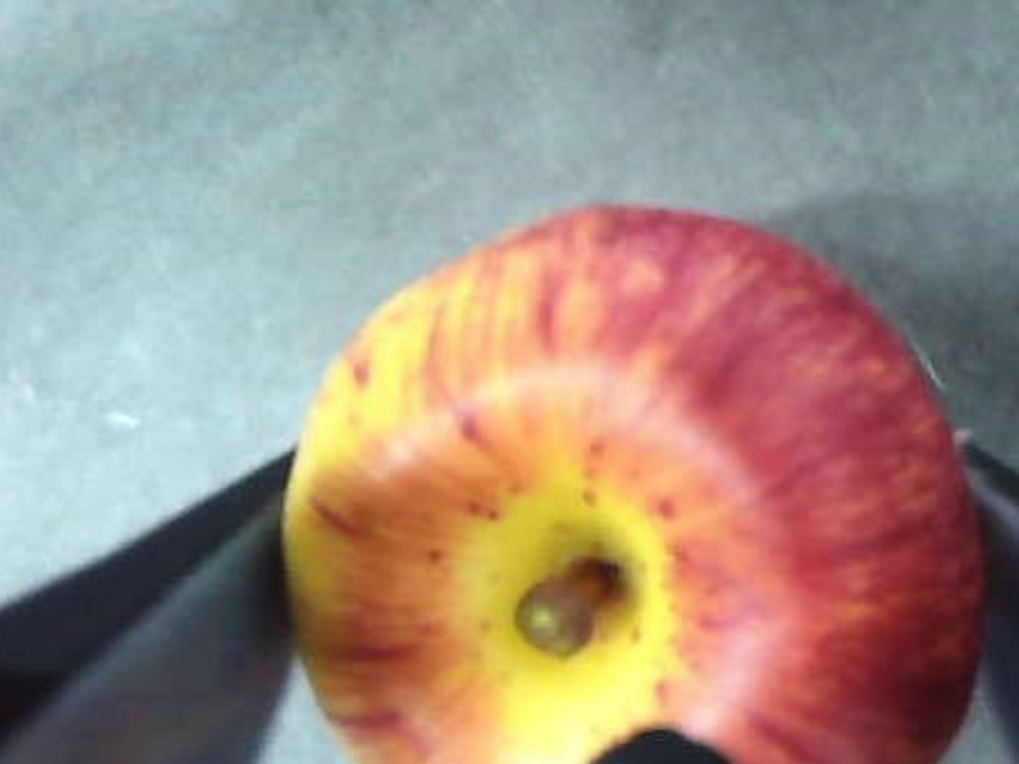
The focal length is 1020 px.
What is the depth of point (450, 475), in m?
0.092
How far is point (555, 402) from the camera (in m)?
0.091
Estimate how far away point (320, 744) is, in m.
0.149
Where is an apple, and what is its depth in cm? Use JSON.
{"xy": [623, 484], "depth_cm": 9.1}
